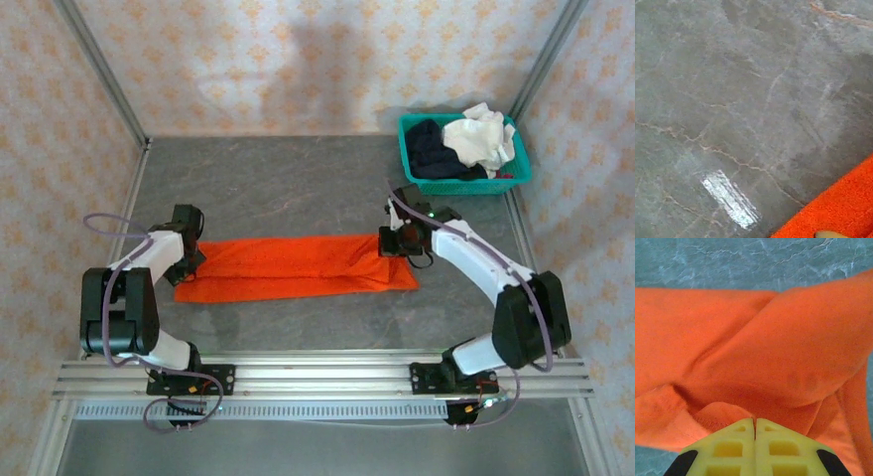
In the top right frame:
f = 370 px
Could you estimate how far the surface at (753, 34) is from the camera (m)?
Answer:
It's about 0.116 metres away.
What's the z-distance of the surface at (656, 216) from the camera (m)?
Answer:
The camera is 0.131 metres from the surface at (656, 216).
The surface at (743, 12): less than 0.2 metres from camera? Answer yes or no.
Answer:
Yes.
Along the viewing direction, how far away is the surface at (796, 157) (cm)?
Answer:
Estimated at 11.5 centimetres.
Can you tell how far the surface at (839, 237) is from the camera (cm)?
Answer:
Close to 8.8 centimetres.
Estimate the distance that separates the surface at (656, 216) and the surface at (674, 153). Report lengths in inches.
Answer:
About 0.9 inches, straight-line.
